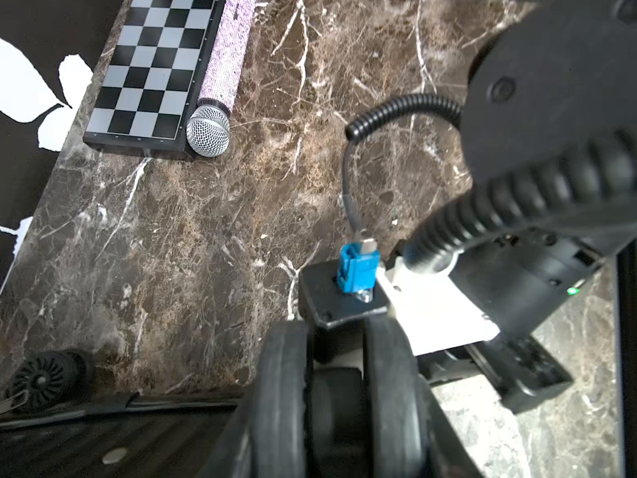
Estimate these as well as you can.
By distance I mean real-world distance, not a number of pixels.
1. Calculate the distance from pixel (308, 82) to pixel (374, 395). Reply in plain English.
Best guess: 391 mm.
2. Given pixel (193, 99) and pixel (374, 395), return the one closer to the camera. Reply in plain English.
Pixel (374, 395) is nearer the lens.
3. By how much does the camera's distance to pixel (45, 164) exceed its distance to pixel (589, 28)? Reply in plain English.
Estimated 352 mm.
